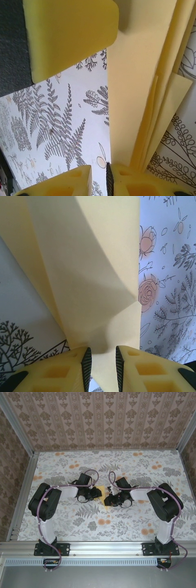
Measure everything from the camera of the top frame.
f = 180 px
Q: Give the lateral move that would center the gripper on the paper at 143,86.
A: right by 1.9 centimetres
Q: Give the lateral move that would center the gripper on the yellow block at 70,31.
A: left by 1.0 centimetres
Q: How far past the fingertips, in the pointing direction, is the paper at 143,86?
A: 0.6 centimetres
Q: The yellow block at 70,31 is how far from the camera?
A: 5.5 centimetres
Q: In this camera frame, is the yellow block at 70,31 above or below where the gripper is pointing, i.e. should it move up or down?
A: up
